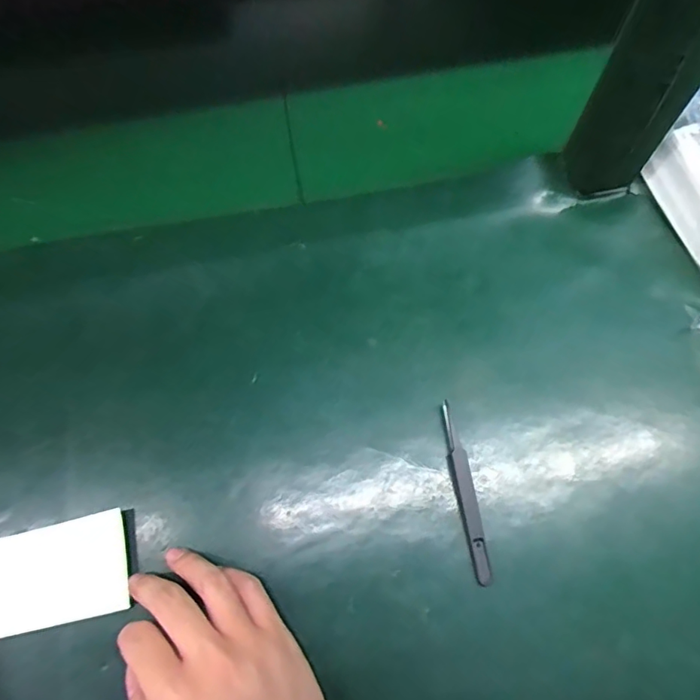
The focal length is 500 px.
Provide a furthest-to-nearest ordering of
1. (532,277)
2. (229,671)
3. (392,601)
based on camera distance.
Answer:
(532,277) → (392,601) → (229,671)

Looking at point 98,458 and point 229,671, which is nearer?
point 229,671

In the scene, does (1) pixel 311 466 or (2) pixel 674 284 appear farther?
(2) pixel 674 284

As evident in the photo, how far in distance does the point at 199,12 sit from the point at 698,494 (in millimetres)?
691

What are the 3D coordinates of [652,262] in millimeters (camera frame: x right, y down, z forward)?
(231, -67, 380)

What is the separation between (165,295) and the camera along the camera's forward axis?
0.381 metres

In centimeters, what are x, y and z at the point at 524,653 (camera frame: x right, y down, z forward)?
(10.3, 18.0, 29.5)

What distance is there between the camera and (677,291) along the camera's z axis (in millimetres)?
370

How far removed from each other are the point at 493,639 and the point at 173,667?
0.597 feet

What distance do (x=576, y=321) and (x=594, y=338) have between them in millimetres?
17

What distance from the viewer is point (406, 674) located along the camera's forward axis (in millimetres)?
293

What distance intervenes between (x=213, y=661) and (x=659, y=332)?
0.358m

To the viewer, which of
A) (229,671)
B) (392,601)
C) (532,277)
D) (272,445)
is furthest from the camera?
(532,277)

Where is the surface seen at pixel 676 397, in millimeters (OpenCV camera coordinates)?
(227, 33, 345)

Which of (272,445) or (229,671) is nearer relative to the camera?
(229,671)

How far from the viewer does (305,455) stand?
33.8cm

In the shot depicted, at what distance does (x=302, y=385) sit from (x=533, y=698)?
9.26 inches

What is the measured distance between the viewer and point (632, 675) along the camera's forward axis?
0.946 feet

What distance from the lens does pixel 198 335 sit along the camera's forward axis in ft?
1.209

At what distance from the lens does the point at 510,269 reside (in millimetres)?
382

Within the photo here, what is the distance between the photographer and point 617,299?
374 mm

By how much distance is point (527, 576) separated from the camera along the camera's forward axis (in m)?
0.306

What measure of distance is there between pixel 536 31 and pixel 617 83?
0.376 metres
